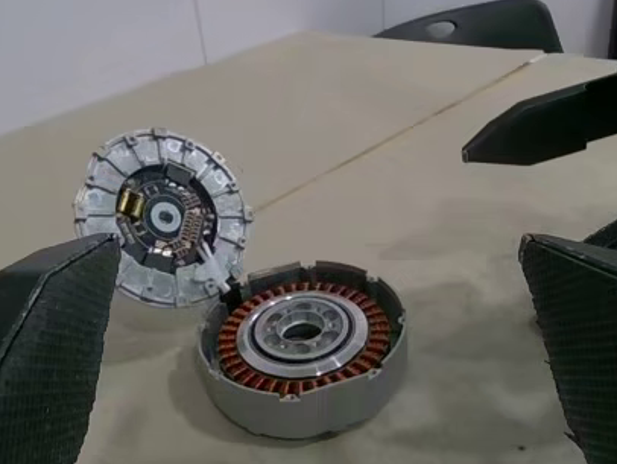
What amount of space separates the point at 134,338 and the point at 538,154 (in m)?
0.191

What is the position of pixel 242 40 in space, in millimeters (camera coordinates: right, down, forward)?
(-88, -256, 783)

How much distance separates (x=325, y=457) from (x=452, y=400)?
0.171ft

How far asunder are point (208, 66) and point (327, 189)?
0.427m

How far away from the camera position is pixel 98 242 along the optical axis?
0.304 ft

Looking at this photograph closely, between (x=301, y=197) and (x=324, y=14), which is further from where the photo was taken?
(x=324, y=14)

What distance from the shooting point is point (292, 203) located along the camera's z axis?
15.26 inches

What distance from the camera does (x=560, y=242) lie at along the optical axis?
0.099 m

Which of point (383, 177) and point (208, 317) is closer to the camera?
point (208, 317)

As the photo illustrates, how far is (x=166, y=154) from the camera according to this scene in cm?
22.7

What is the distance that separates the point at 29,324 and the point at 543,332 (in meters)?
0.080

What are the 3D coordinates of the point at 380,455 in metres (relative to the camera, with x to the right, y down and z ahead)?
(0.025, 0.077, 0.212)

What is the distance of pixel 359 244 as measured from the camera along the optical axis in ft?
1.077

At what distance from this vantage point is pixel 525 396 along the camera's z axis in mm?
228

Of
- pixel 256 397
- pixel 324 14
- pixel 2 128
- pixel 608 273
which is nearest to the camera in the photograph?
pixel 608 273

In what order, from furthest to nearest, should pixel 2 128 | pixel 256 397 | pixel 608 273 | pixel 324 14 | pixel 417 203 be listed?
1. pixel 324 14
2. pixel 2 128
3. pixel 417 203
4. pixel 256 397
5. pixel 608 273

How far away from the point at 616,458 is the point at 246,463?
154 mm

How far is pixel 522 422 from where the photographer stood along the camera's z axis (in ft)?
0.719

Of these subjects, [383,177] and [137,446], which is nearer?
[137,446]

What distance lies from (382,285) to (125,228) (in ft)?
0.336

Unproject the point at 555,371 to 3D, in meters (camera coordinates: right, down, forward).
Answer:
(0.039, 0.022, 0.099)

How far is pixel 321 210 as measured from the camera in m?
0.372

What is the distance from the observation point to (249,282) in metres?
0.249
